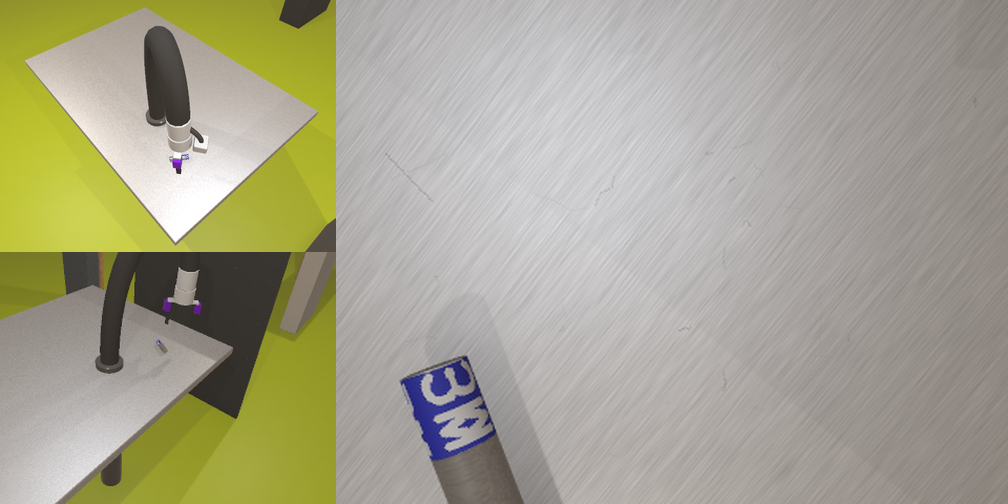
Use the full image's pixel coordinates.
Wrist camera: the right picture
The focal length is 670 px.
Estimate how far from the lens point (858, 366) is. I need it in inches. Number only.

7.4

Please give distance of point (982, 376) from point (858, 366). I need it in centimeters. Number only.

3.6

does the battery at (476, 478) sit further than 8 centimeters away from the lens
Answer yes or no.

yes

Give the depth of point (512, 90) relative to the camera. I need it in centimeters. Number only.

19.1

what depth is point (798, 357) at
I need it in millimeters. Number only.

189

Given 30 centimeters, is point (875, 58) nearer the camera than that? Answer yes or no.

yes

